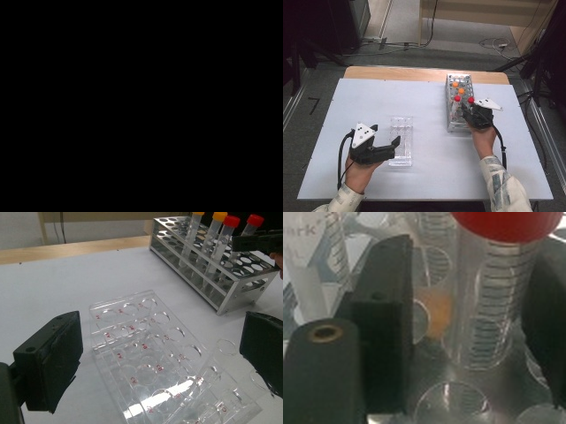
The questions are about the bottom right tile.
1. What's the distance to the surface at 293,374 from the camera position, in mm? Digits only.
63
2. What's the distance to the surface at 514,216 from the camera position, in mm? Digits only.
62
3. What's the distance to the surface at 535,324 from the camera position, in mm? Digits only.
91
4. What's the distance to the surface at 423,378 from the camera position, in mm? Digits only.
110
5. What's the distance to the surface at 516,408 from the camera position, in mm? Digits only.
105
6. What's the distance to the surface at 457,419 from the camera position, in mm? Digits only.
104
